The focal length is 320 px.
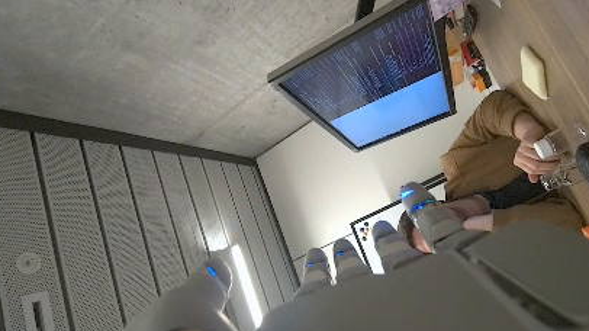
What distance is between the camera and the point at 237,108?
1.970 meters

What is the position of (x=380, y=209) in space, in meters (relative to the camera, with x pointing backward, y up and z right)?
(-1.990, -0.259, 0.532)

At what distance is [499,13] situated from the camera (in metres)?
0.825

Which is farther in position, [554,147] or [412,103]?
[412,103]

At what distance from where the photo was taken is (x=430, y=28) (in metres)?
0.706

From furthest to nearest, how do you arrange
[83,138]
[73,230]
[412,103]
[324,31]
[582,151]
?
[324,31] > [83,138] > [73,230] > [412,103] > [582,151]

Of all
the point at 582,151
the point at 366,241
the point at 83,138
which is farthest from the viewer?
the point at 366,241

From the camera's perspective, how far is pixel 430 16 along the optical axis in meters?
0.673

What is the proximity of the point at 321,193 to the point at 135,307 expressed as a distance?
1.486m

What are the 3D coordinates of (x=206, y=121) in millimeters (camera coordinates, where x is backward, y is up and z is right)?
(-1957, 238, -534)

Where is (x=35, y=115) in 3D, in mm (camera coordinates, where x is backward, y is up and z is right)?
(-1370, 193, -1111)

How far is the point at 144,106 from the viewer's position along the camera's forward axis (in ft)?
5.276

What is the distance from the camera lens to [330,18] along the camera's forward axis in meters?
1.648

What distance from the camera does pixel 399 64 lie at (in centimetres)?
79.6

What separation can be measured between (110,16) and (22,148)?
62.0 centimetres

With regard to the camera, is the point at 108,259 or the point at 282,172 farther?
the point at 282,172

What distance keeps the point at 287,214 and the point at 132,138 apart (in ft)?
4.150

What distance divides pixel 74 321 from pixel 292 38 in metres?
1.460

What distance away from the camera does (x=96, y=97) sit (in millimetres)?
1428

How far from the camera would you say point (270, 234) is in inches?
95.45

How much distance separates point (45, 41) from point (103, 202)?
63.1cm

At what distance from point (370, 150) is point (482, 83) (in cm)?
79.3

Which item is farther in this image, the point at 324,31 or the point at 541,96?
the point at 324,31
